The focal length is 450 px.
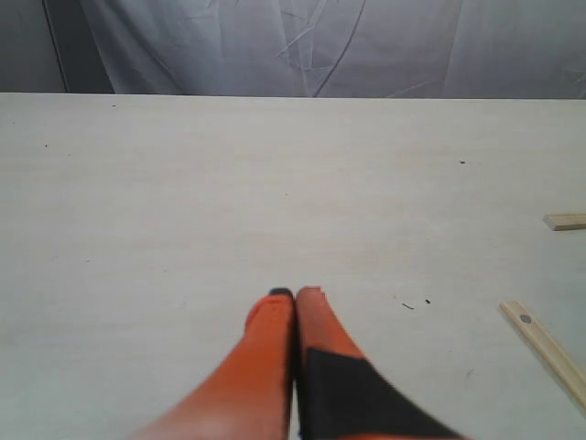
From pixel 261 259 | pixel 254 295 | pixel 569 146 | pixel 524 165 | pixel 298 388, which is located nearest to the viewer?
pixel 298 388

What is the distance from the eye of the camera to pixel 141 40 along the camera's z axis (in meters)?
0.83

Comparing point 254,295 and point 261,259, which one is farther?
point 261,259

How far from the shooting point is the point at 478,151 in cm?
56.0

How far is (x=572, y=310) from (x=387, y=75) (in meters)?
0.54

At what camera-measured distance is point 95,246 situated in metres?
0.39

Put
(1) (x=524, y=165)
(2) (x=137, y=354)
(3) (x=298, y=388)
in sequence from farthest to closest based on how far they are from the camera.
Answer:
(1) (x=524, y=165), (2) (x=137, y=354), (3) (x=298, y=388)

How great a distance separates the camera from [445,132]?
60.2 centimetres

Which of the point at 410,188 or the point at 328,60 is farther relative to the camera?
the point at 328,60

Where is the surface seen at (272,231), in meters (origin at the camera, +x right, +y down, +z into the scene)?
(-0.018, 0.029, 0.415)

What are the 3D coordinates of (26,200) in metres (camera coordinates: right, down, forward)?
(-0.254, 0.001, 0.435)

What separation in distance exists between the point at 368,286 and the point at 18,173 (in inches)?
14.69

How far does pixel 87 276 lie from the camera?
358 millimetres

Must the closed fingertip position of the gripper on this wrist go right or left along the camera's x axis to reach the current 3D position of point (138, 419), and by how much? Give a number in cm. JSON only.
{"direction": "left", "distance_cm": 9.2}

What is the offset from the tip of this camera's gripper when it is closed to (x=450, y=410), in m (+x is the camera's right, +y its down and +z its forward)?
(0.097, 0.098, 0.162)

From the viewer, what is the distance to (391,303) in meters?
0.35

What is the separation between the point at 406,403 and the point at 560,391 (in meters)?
0.29

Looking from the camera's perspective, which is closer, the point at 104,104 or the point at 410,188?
the point at 410,188

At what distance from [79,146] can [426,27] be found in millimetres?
568

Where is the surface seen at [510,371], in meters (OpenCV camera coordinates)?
(0.147, 0.115, 0.306)

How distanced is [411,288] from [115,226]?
264mm

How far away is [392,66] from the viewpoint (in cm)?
78.9

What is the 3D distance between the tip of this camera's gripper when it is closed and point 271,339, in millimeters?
32

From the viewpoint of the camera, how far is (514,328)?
33.6 cm

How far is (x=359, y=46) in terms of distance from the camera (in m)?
0.77

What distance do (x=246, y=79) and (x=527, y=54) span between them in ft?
1.61

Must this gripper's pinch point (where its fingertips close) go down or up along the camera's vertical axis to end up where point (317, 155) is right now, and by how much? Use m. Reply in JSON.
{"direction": "up", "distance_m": 0.084}
